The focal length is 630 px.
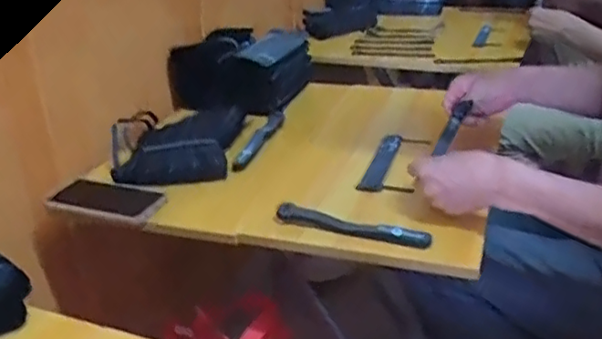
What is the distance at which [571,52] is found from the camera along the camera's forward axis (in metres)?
1.488

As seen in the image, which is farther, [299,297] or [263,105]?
[263,105]

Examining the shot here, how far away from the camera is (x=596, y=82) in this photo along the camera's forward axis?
3.000 feet

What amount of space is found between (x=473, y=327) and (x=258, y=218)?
33.7cm

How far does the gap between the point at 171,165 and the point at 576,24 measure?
0.929 meters

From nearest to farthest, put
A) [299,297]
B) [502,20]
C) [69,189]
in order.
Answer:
[69,189] < [299,297] < [502,20]

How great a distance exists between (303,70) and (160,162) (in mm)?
437

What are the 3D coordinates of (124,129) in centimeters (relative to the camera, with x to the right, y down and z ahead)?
(-29.6, -6.6, 105.2)

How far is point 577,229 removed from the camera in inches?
27.17

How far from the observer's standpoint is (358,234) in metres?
0.776

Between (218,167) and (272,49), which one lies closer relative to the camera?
(218,167)

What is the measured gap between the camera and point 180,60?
117.1 centimetres

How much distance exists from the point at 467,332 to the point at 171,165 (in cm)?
48.8

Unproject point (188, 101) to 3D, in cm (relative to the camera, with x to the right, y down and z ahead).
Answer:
(-21.5, -13.0, 119.9)

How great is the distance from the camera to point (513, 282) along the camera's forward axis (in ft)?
2.550

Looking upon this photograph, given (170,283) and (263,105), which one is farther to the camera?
(263,105)

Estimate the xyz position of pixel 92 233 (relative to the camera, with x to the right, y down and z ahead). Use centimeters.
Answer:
(-32.6, 10.1, 98.2)

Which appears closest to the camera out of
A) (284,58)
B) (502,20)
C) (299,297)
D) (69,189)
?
(69,189)

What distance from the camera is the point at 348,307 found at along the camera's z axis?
3.872ft

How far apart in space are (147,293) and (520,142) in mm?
834

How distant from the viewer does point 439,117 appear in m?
1.240

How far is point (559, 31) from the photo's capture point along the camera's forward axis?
4.633ft

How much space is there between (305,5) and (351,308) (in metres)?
0.904
